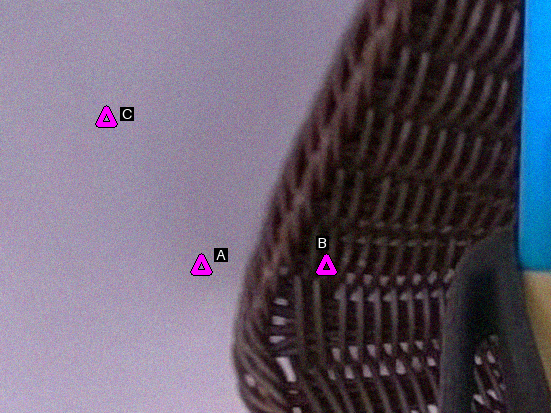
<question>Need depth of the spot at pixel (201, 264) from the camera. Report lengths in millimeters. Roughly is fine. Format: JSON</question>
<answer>{"value_mm": 288}</answer>
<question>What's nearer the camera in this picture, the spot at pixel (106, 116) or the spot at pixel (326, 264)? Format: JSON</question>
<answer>{"value": "spot at pixel (106, 116)"}</answer>
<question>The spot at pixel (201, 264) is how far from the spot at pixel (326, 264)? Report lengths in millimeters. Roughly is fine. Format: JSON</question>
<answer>{"value_mm": 38}</answer>
